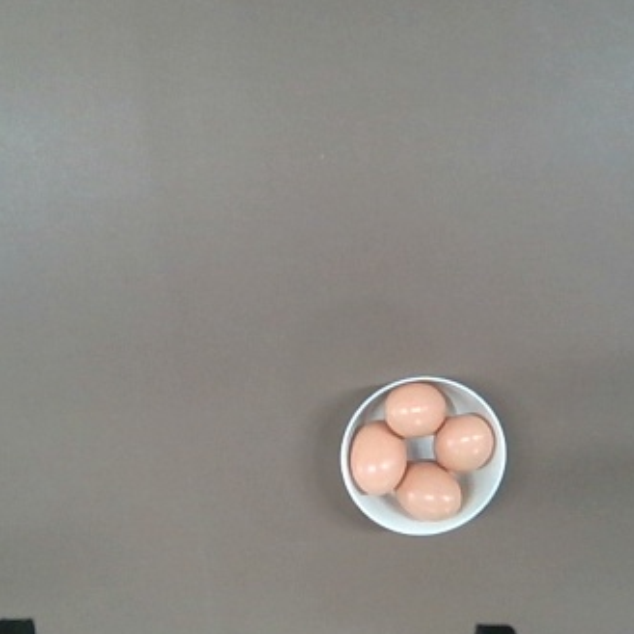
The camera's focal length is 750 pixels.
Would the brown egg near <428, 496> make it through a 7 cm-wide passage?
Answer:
yes
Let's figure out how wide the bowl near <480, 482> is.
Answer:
~12 cm
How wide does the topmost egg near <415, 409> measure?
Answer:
~4 cm
